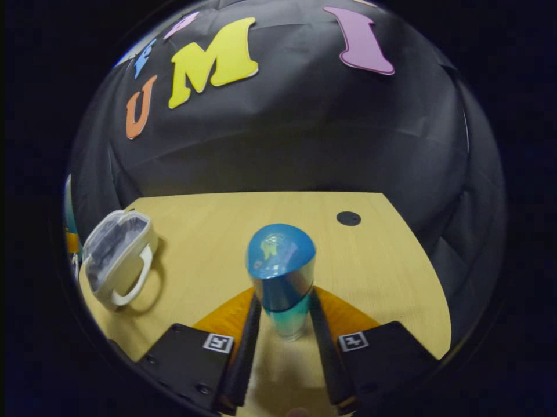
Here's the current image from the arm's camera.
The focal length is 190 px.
Q1. does the spot at (194,127) exceed 30 cm in distance from the camera
A1. Yes.

Q2. Find the distance between the spot at (312,173) and the camera. Use centimetres.
A2. About 58.4 cm.

Q3. Do you think the spot at (380,130) or the spot at (360,302) is closer to the camera?
A3. The spot at (360,302).

Q4. Check: the spot at (294,127) nearer than 29 cm to camera?
A4. No.

Q5. Tell me if the spot at (353,328) is beyond 5.4 cm from the camera.
A5. Yes.

Q6. The spot at (248,132) is how far from the camera, in centimetres?
A6. About 54.4 cm.

Q7. If you stretched a string from the spot at (194,127) straight to the spot at (360,302), how long would it be, in centimetres?
A7. About 69.9 cm.

